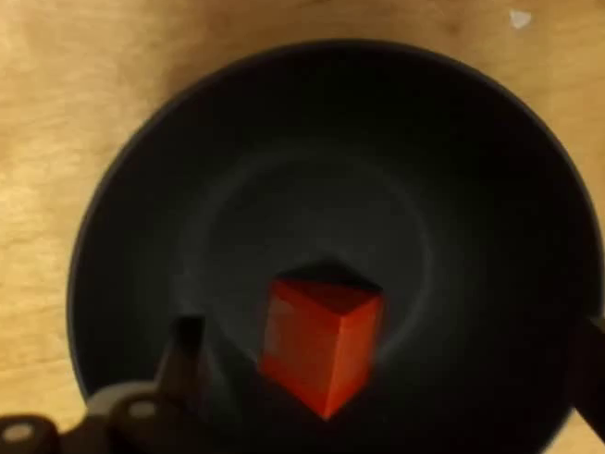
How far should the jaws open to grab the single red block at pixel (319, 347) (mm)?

44mm

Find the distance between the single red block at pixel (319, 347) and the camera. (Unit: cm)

25.6cm

